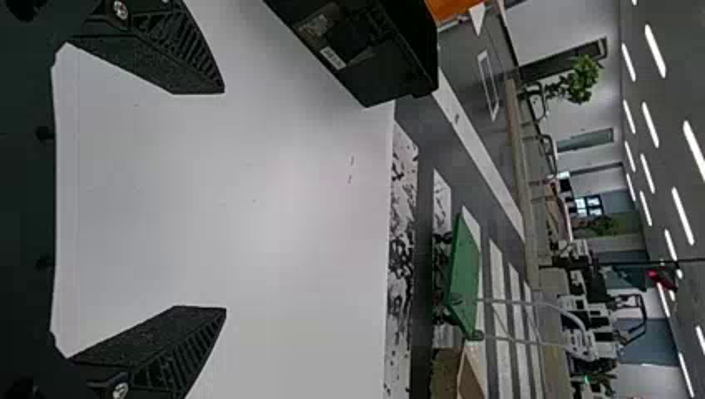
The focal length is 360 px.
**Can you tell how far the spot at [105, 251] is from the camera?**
approximately 1.0 feet

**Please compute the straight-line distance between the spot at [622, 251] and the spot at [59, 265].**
approximately 45.9 feet

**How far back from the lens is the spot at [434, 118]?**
approximately 11.2 feet

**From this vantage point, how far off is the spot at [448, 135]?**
approximately 12.2 feet

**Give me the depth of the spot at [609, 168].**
approximately 35.1 feet

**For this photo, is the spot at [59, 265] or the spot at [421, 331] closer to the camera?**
the spot at [59, 265]

